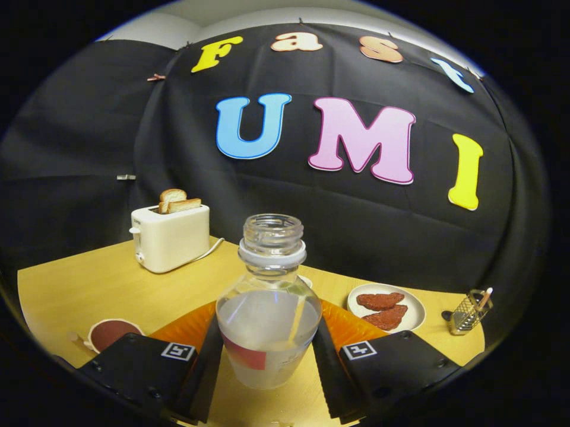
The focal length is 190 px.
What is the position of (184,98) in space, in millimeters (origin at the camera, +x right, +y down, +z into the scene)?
(-494, -693, 729)

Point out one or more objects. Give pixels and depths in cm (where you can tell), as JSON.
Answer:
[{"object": "white-rimmed cup", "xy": [110, 332]}, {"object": "clear uncapped bottle", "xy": [269, 308]}, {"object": "wooden table", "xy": [82, 290]}, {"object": "cream toaster", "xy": [171, 237], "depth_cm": 39.7}, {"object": "orange ribbed disc", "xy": [346, 326], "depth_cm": 9.3}, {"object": "small metal grater", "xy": [469, 313]}]

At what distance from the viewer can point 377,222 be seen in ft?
1.846

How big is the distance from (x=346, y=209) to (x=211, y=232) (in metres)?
0.538

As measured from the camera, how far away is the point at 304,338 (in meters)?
0.085

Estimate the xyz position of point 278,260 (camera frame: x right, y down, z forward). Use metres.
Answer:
(-0.003, 0.024, 0.087)

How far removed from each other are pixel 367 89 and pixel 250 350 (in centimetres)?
78.3

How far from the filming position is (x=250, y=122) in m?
0.643

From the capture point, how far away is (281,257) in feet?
0.288

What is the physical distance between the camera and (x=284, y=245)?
0.291ft

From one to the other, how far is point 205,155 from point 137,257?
539mm

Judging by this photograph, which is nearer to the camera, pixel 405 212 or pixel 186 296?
pixel 186 296

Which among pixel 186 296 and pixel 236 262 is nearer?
pixel 186 296

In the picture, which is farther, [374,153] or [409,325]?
[374,153]

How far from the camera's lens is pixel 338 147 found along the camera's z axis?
22.33 inches

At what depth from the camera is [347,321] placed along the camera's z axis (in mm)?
99

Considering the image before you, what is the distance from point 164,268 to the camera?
0.391 metres

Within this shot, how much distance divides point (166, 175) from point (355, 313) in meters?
1.003
